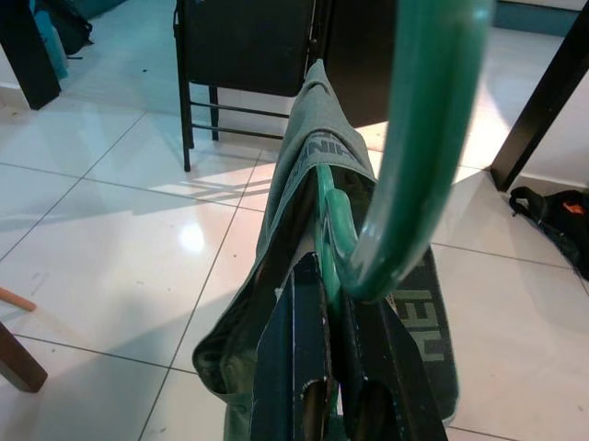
viewer distance to the spot at (x=490, y=178): 139 cm.
the green garment located at (x=304, y=184) depth value: 13 cm.
the spot at (x=256, y=186) distance from lens: 124 cm.
the spot at (x=335, y=201) depth: 9 cm.
viewer distance to the spot at (x=306, y=258): 9 cm.
measured distance the green garment located at (x=304, y=184) to the spot at (x=256, y=186): 112 cm.
camera distance difference the spot at (x=527, y=344) vs the spot at (x=114, y=378): 13 cm.
